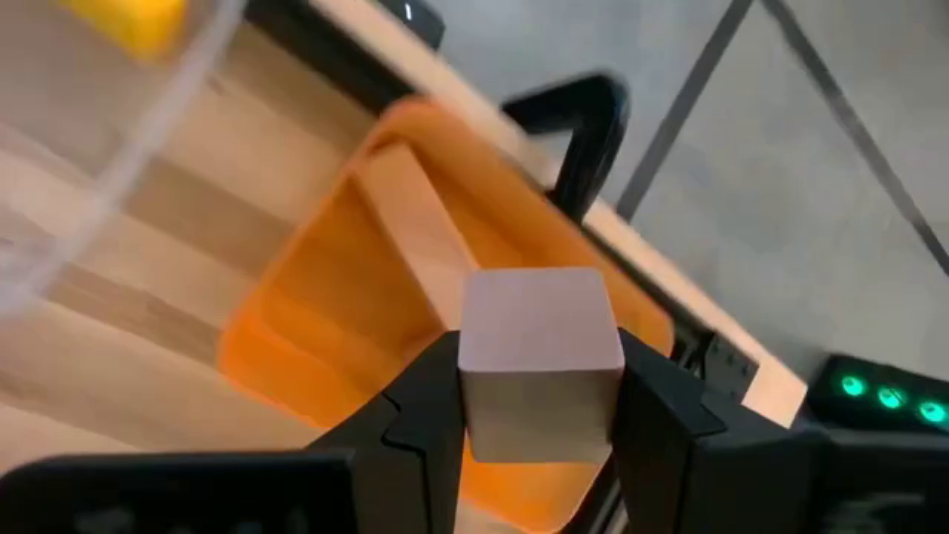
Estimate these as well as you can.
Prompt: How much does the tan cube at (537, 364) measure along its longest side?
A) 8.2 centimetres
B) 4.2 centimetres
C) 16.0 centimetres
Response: B)

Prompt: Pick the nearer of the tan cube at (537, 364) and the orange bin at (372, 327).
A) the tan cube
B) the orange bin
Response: A)

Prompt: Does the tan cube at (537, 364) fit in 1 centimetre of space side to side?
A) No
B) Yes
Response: A)

